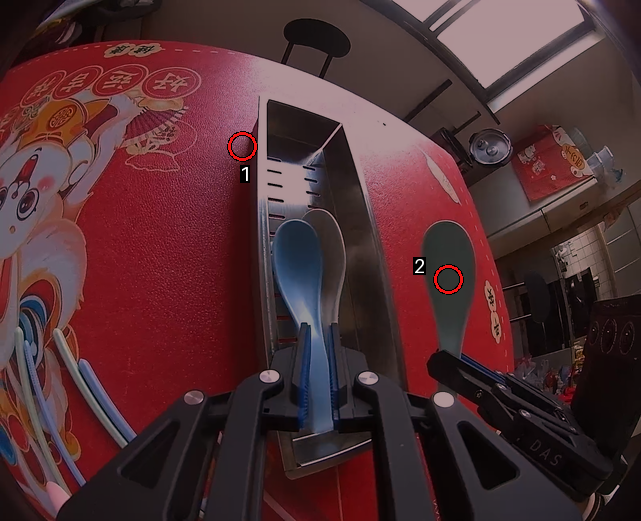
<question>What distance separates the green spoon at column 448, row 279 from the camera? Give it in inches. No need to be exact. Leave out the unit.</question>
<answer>6</answer>
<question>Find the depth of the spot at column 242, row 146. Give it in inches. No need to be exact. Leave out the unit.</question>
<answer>8</answer>
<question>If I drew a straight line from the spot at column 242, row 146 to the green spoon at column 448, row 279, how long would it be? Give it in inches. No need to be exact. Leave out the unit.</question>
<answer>8</answer>
